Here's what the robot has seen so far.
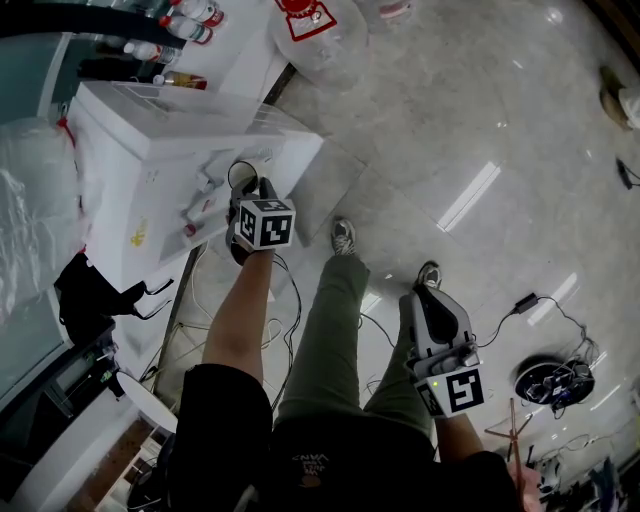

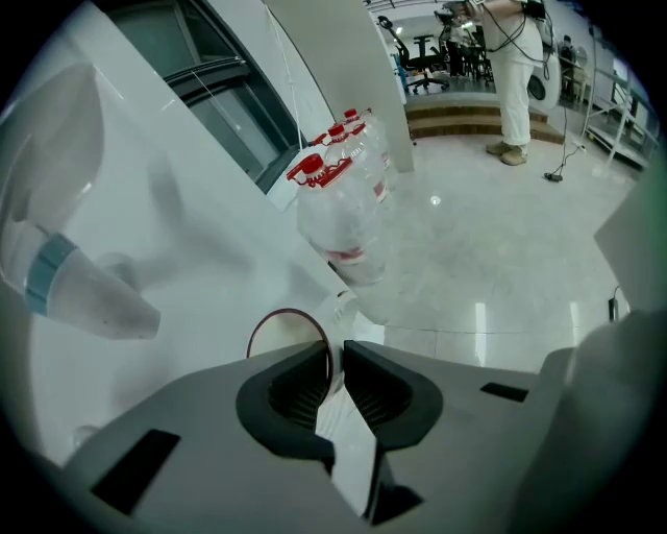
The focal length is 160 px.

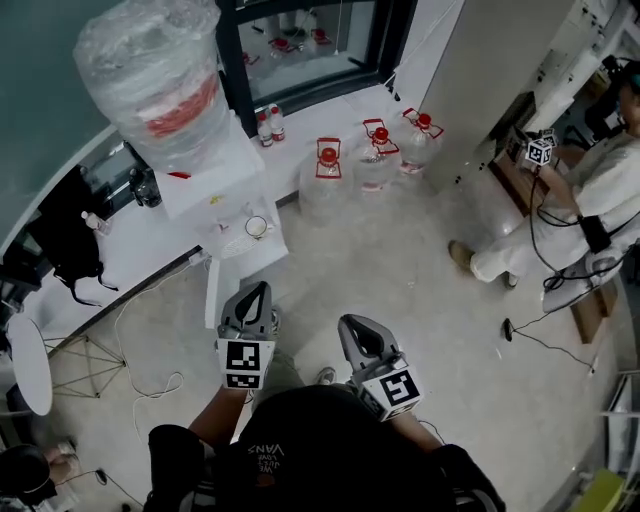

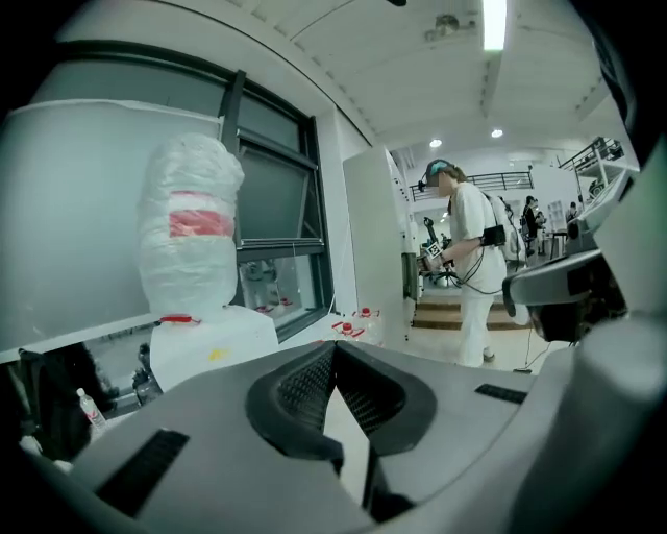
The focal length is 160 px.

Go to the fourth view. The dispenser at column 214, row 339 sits 0.277 m from the camera.
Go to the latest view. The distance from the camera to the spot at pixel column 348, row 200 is 1.409 m.
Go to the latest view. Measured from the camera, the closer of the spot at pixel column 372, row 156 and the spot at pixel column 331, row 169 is the spot at pixel column 372, row 156.
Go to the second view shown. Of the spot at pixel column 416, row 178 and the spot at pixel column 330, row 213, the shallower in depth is the spot at pixel column 330, row 213.
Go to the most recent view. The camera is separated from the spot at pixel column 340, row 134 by 1.410 m.
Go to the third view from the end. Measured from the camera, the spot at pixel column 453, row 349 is 0.424 m away.
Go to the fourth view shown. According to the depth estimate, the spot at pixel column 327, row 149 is 1.452 m from the camera.
